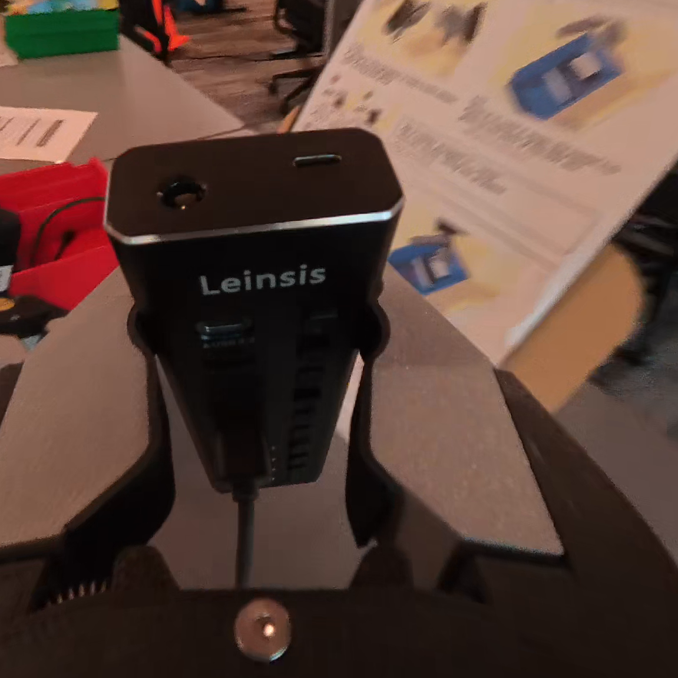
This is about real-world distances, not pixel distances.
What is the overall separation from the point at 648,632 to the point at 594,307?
0.312 meters

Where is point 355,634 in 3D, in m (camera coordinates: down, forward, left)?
(0.030, 0.053, -0.001)

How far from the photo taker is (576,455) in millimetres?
83

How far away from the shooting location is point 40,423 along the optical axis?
0.072 m

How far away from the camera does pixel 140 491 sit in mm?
67

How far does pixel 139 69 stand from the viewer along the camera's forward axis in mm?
1086

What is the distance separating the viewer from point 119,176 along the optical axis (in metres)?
0.079

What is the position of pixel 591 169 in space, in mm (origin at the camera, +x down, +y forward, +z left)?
(-112, 329, -156)

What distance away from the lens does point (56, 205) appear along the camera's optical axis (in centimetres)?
60.9

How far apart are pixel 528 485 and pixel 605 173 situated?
1.017 ft

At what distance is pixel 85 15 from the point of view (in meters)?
1.048

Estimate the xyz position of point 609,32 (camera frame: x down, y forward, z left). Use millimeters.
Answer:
(-198, 320, -166)

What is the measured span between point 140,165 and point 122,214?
1.2cm

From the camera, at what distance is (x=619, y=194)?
0.320 m

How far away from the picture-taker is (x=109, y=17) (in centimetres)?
108.5

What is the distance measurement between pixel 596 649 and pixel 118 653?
0.051 meters
